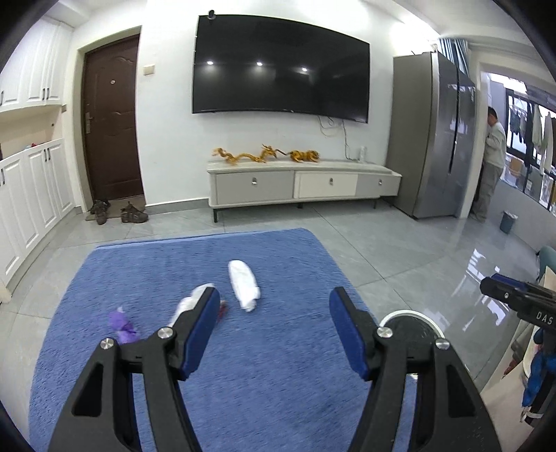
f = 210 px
[request] Compare pixel <384, 189> with pixel <117, 345>: which one is closer to the camera?
[reply] pixel <117, 345>
[request] For pixel <213, 346> and pixel <205, 105>, which is farther from the camera?
[reply] pixel <205, 105>
[request] Seen from the camera, which is farther off, pixel <225, 136> or pixel <392, 162>?
[reply] pixel <392, 162>
[request] How far does pixel <378, 199> lie from the point of view of this shot (cm)? Leave out the unit.
[reply] 221
[request] I need the actual distance from pixel <378, 199> to pixel <225, 136>, not the on-screen one. I need it in cm. Leave out the unit.
[reply] 175
